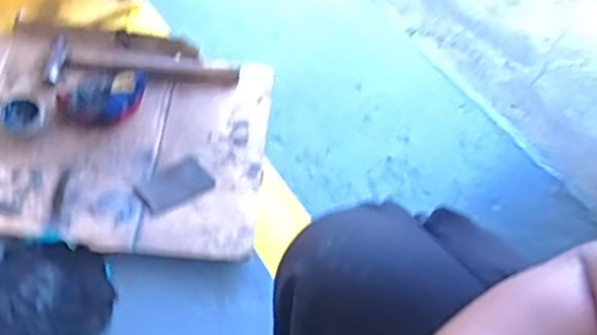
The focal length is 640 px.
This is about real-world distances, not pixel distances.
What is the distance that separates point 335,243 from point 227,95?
712 millimetres

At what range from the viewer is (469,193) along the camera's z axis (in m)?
1.084

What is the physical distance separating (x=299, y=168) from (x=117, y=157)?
11.66 inches

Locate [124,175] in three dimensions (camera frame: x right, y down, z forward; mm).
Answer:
(-280, 13, 984)

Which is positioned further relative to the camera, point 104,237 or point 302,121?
point 302,121

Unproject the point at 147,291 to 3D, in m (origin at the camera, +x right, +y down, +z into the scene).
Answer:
(-0.218, 0.179, 0.884)

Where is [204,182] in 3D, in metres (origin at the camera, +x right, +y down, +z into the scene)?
(-0.151, 0.024, 0.989)

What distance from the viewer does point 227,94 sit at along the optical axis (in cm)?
109.5

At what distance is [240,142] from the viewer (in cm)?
105.1

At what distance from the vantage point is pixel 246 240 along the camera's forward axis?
92.3cm

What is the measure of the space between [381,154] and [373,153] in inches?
0.51

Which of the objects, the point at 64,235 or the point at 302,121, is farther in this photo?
the point at 302,121

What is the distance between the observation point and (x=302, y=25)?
1185 mm

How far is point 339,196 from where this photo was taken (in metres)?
1.030

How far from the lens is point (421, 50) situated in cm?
124.3

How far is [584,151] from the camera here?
115.6cm

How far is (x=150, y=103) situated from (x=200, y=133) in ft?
0.352

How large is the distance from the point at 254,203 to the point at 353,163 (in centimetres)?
19.5

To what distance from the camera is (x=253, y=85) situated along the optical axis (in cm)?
112.0

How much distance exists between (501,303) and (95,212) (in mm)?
697
